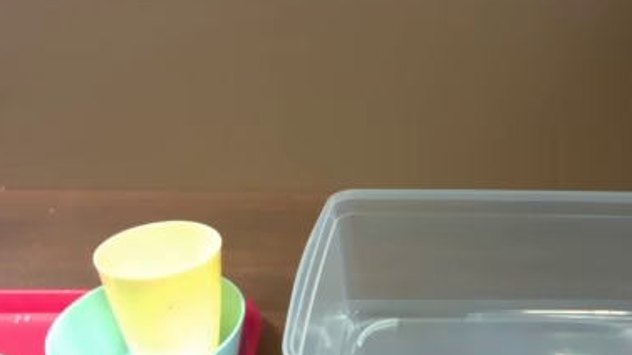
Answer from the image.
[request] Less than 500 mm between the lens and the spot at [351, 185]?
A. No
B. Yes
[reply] A
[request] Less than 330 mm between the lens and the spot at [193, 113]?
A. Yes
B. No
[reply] B
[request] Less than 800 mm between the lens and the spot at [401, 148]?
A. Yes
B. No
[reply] A
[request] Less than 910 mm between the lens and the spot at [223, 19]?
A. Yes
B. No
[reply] A
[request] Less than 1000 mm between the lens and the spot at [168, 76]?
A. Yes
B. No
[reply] A
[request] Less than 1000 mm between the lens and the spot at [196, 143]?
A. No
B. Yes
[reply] B
